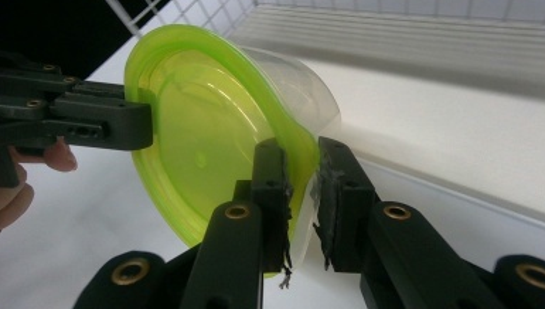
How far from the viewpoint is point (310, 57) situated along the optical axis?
29.6 centimetres

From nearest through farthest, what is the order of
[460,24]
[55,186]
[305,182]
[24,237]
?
1. [305,182]
2. [460,24]
3. [24,237]
4. [55,186]

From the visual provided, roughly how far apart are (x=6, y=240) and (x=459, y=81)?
0.444 m

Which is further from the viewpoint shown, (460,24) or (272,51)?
(272,51)

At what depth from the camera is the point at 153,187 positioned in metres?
0.166

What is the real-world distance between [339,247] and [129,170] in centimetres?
28.3

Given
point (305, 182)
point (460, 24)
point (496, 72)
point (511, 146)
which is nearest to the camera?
point (305, 182)

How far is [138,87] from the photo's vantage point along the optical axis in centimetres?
14.2

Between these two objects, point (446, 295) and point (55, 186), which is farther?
point (55, 186)

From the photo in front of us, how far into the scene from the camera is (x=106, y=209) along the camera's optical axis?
0.955ft

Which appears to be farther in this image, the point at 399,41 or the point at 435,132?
the point at 399,41

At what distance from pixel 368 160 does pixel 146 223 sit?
0.633 feet

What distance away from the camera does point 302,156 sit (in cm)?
10.1

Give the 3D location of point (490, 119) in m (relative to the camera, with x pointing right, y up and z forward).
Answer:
(0.145, 0.023, 0.204)

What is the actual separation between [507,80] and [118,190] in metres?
0.340

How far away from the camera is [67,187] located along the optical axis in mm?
328

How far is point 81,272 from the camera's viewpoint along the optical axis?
0.259m

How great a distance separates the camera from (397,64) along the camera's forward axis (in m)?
0.257

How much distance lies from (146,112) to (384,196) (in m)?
0.162

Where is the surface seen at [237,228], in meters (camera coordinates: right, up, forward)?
(-0.007, -0.016, 0.065)

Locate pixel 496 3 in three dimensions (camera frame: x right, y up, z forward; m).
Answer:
(0.179, 0.121, 0.245)

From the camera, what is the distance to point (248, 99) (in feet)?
0.376

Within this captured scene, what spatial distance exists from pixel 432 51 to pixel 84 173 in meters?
0.362
